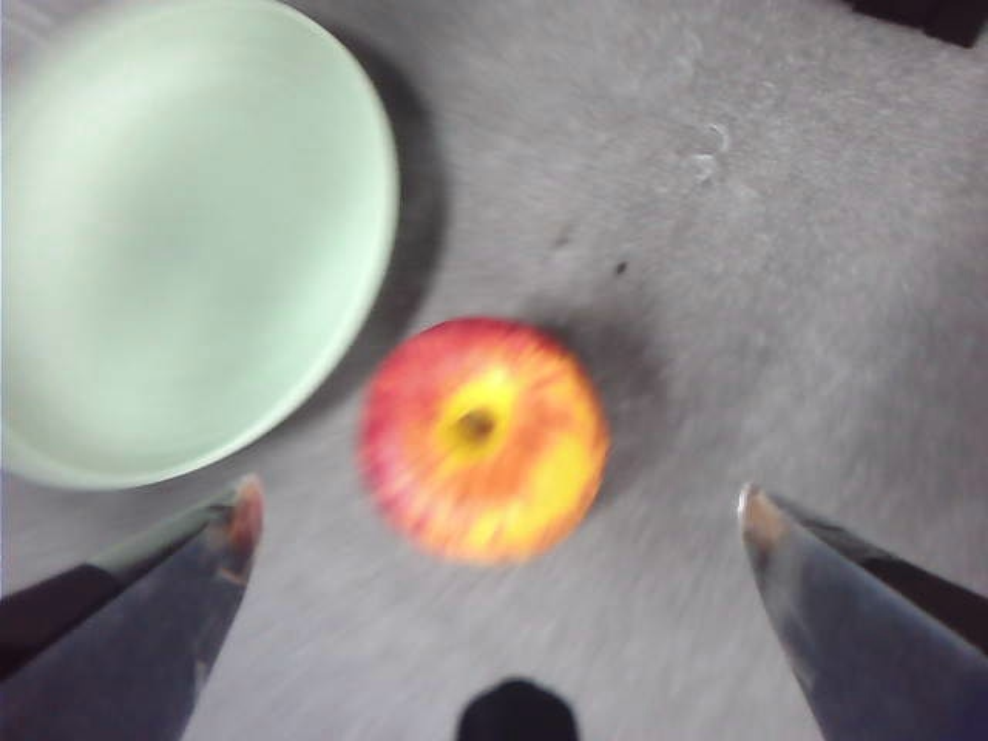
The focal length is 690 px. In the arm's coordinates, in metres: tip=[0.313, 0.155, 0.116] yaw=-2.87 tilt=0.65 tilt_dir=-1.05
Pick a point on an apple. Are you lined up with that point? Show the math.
Apple: at (485, 439)
Spot straight below the gripper: (536, 513)
Offset right in the image ≈ -0.013 m
Offset up in the image ≈ 0.019 m
Image right, in the arm's axes = (cos(yaw), sin(yaw)) = (cos(-2.87), sin(-2.87)) = (-0.963, -0.268)
Image up, in the arm's axes = (-sin(yaw), cos(yaw)) = (0.268, -0.963)
Move = offset right × image right + offset up × image up = -0.013 × (-0.963, -0.268) + 0.019 × (0.268, -0.963) = (0.018, -0.015) m
Target = tip + move = (0.313, 0.155) + (0.018, -0.015) = (0.331, 0.140) m
Length of the move = √(0.018² + (-0.015)²) = 0.023 m
Lined up (within 0.02 m)? 0.023 ≥ 0.02, so no
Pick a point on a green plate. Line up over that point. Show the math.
Green plate: at (201, 170)
Spot straight below the gripper: (536, 513)
Offset right in the image ≈ -0.150 m
Offset up in the image ≈ 0.144 m
Image right, in the arm's axes = (cos(yaw), sin(yaw)) = (cos(-2.87), sin(-2.87)) = (-0.963, -0.268)
Image up, in the arm's axes = (-sin(yaw), cos(yaw)) = (0.268, -0.963)
Move = offset right × image right + offset up × image up = -0.150 × (-0.963, -0.268) + 0.144 × (0.268, -0.963) = (0.183, -0.098) m
Target = tip + move = (0.313, 0.155) + (0.183, -0.098) = (0.496, 0.057) m
Length of the move = √(0.183² + (-0.098)²) = 0.208 m
Lined up before the move (within 0.02 m)? 0.208 ≥ 0.02, so no
